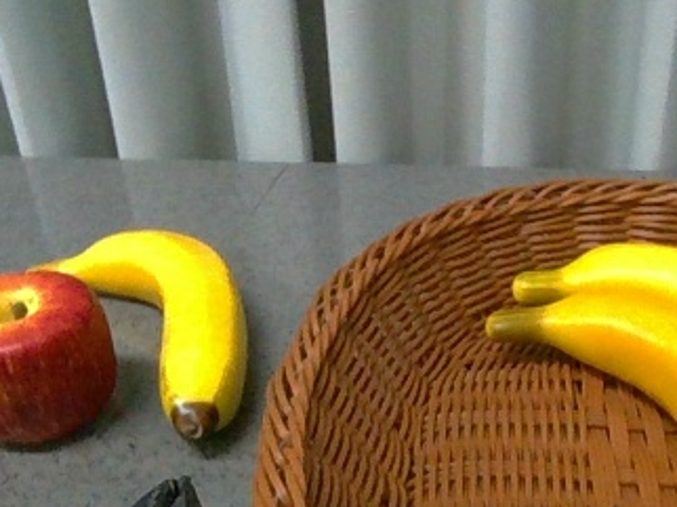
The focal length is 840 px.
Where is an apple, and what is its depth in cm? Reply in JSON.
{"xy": [17, 339], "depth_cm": 33.1}
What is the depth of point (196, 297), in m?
0.39
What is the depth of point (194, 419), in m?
0.34
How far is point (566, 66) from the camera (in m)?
0.64
